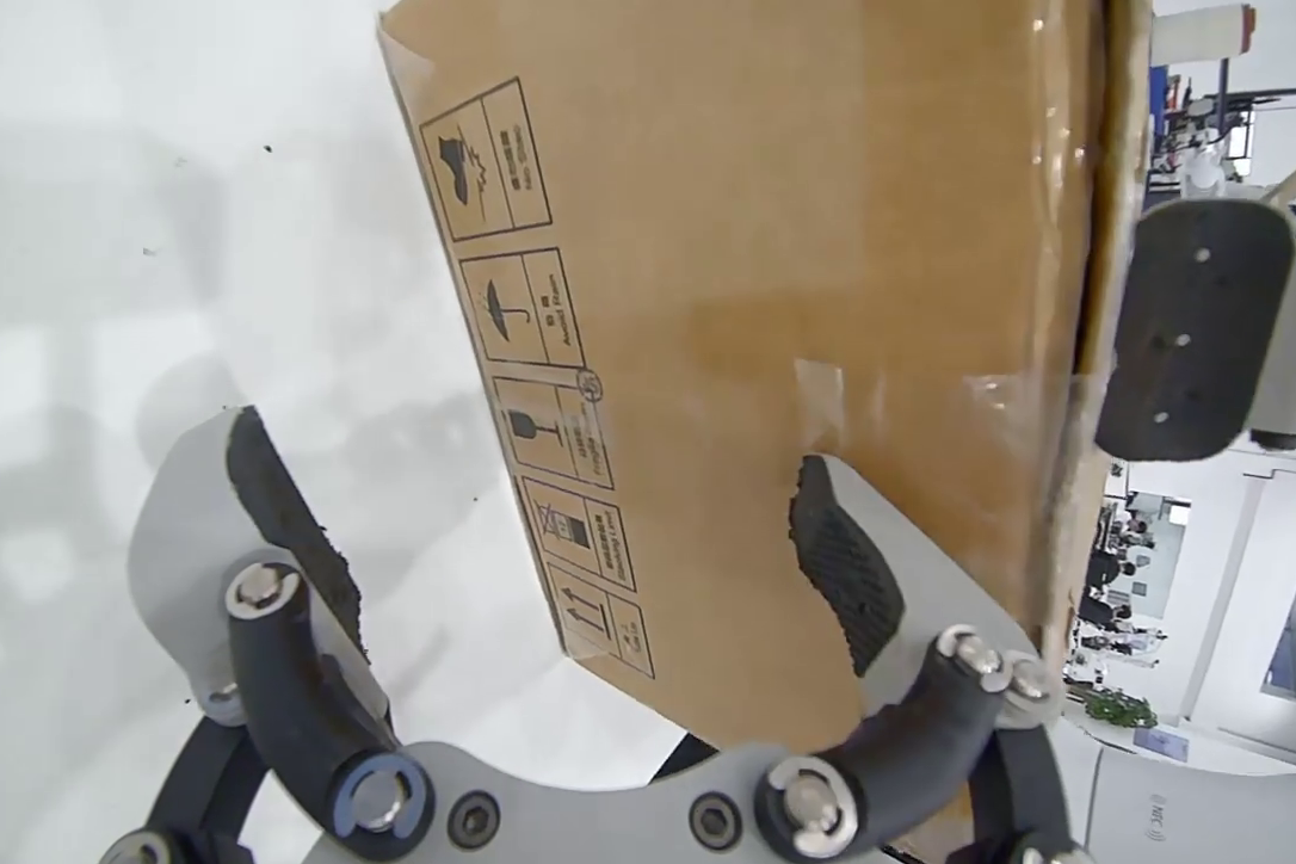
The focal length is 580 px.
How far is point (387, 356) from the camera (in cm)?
17.4
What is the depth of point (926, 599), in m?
0.084
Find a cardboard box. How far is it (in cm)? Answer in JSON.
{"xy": [778, 159], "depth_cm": 10.1}
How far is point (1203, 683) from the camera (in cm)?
615.4
